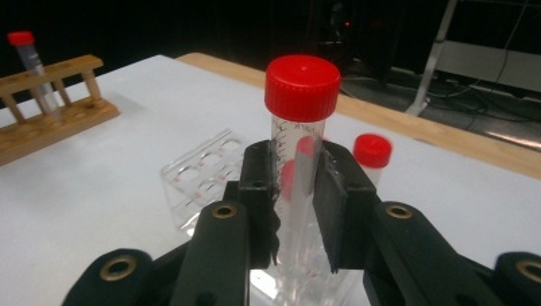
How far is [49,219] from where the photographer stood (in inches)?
11.05

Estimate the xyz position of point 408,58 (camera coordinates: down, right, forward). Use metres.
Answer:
(-0.652, 0.947, 2.022)

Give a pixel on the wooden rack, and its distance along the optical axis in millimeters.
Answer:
[43,117], 402 millimeters

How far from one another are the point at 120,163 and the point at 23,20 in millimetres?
877

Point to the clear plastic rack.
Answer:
[204,171]

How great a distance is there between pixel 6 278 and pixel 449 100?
79.92 inches

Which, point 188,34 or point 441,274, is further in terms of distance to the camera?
point 188,34

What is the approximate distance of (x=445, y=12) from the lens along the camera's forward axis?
1.342 m

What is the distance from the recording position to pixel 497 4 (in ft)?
4.749

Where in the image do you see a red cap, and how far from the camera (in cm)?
[301,88], 6.3 cm

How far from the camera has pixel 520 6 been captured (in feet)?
4.604

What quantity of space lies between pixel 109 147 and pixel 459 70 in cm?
165.0

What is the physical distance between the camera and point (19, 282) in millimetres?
231

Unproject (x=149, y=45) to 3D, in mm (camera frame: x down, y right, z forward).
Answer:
(-481, -541, 1286)

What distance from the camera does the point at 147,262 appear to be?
2.28 inches

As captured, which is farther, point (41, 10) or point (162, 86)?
point (41, 10)

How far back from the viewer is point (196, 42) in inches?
60.53

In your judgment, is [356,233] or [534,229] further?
[534,229]

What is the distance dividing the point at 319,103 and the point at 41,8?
119.4 cm

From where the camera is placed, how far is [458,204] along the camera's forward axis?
0.297 metres
